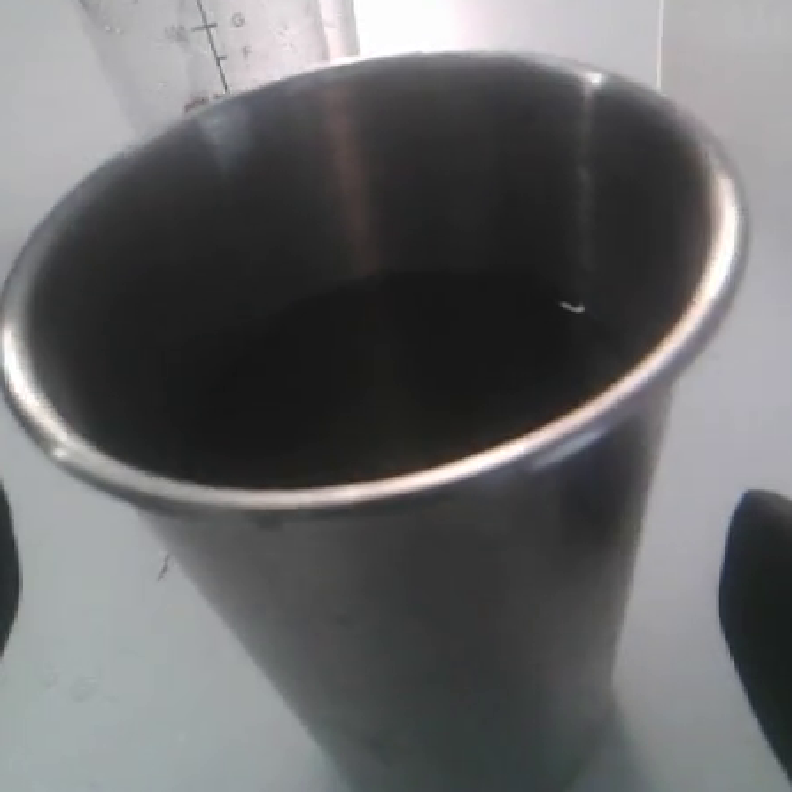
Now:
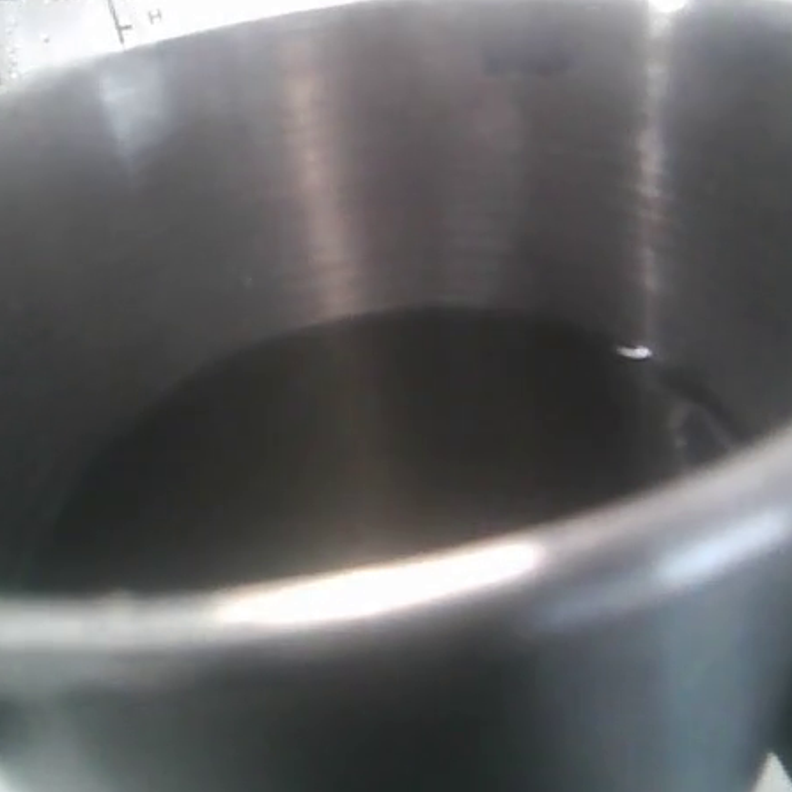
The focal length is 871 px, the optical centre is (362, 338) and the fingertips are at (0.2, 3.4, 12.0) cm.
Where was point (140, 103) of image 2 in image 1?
[236, 135]
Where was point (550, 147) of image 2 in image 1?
[515, 165]
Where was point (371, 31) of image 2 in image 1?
[395, 83]
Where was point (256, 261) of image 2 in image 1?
[309, 239]
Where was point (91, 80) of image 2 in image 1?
[204, 125]
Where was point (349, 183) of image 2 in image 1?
[379, 184]
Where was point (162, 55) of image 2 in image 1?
[250, 101]
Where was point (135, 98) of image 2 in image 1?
[233, 132]
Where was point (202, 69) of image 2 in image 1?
[278, 110]
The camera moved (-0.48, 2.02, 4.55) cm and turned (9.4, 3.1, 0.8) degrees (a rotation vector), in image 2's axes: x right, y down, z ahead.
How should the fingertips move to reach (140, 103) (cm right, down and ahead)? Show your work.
Match in image 1: (236, 135)
Lens distortion: small
With the camera's turn undone = (236, 135) rotated by (-9.4, -3.1, -0.8) degrees = (189, 282)
Shift in y = 282 - 103 = 179 px
Pixels from centre = 282 - 338 = -56 px
Depth = (focal length * move down - pixels from centre * move ahead) / shift = (871 * 2.02 - (-56) * 4.55) / 179 = (1759.42 - (-254.8)) / 179 = 2014.22 / 179 = 11.3 cm
Right of the camera = (x - centre x) * depth / focal length = (140 - 362) * 11.3 / 871 = -2.9 cm
Down from the camera = (y - centre y) * depth / focal length = (103 - 338) * 11.3 / 871 = -3.0 cm
From the fingertips = (right, down, depth) - fingertips = (-2.9, -3.0, 11.3) - (0.2, 3.4, 12.0) = (-3.1, -6.4, -0.7) cm
Would the fingertips close on that exact spot? no
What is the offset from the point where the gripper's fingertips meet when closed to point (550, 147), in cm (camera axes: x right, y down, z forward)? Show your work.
Match in image 1: (515, 165)
Lens distortion: small
With the camera's turn undone = (515, 165) rotated by (-9.4, -3.1, -0.8) degrees = (463, 309)
Shift in y = 309 - 147 = 162 px
Pixels from centre = 309 - 338 = -29 px
Depth = (focal length * move down - pixels from centre * move ahead) / shift = (871 * 2.02 - (-29) * 4.55) / 162 = (1759.42 - (-131.95)) / 162 = 1891.37 / 162 = 11.7 cm
Right of the camera = (x - centre x) * depth / focal length = (550 - 362) * 11.7 / 871 = 2.5 cm
Down from the camera = (y - centre y) * depth / focal length = (147 - 338) * 11.7 / 871 = -2.6 cm
From the fingertips = (right, down, depth) - fingertips = (2.5, -2.6, 11.7) - (0.2, 3.4, 12.0) = (2.3, -6.0, -0.3) cm
Would the fingertips close on that exact spot? no
